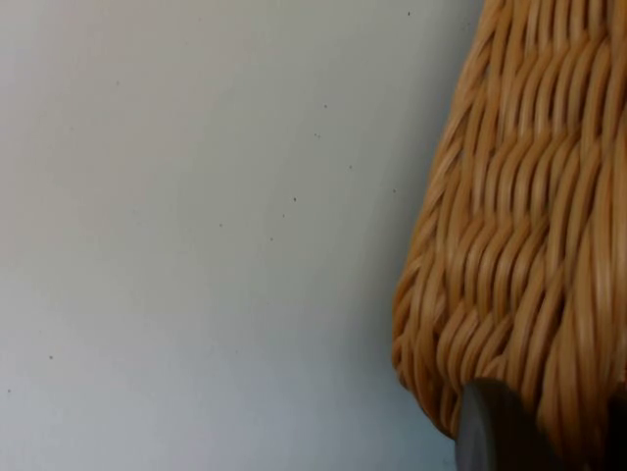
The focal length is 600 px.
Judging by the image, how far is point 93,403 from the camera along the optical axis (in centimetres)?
18.5

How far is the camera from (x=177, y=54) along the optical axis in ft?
0.64

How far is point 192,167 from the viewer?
20.0 centimetres

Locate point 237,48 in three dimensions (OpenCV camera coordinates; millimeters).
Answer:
(-27, -68, 208)

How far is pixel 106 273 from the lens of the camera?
18.4cm

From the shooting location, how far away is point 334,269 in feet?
0.81

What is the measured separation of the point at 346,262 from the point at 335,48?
0.09 m

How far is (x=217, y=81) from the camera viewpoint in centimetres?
20.4

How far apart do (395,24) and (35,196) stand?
0.16 m

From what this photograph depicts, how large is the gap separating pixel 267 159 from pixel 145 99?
0.165 ft

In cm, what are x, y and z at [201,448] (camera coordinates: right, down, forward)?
(-4.1, 7.1, 21.3)

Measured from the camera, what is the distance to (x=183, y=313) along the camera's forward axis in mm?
203

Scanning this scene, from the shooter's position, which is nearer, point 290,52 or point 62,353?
point 62,353

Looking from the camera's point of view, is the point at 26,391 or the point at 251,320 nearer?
the point at 26,391

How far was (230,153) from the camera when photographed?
0.21 meters

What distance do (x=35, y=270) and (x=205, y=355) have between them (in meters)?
0.07

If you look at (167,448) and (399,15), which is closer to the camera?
(167,448)

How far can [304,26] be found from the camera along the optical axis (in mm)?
227

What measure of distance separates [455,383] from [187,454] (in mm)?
114

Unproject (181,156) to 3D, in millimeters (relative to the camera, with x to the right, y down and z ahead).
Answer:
(-44, -29, 198)

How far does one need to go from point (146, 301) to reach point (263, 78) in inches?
3.49
